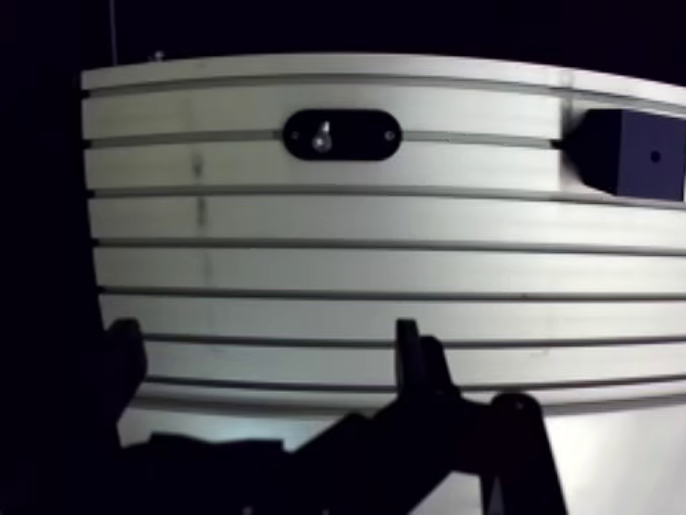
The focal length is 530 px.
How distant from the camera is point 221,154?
47.0cm

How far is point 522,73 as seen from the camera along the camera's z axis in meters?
0.44

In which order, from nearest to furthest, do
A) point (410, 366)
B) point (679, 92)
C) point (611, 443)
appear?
point (410, 366)
point (679, 92)
point (611, 443)

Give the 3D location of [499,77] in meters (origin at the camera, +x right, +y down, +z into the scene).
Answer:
(0.141, -0.165, 0.444)

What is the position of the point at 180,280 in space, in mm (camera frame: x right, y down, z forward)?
(-161, 22, 502)

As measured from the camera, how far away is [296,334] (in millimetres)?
512

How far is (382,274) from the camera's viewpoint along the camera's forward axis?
1.623ft

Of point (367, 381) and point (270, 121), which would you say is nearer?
point (270, 121)

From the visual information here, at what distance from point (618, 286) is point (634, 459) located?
0.23 metres

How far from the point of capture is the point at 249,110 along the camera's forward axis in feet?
1.51

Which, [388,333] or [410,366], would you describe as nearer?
[410,366]

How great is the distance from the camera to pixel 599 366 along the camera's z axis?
0.51 m

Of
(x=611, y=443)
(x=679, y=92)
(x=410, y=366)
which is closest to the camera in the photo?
(x=410, y=366)

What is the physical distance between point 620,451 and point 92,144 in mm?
679

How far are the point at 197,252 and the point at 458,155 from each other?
0.858ft

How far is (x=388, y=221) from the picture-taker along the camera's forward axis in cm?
48.1

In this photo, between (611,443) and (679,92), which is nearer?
(679,92)

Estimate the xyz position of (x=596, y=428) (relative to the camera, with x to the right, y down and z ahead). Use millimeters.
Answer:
(287, 193, 523)

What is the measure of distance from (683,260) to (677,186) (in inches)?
5.20

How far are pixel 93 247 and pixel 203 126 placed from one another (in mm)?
173

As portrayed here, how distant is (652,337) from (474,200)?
266 mm

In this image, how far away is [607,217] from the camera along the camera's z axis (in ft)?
1.55

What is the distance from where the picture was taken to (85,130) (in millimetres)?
466
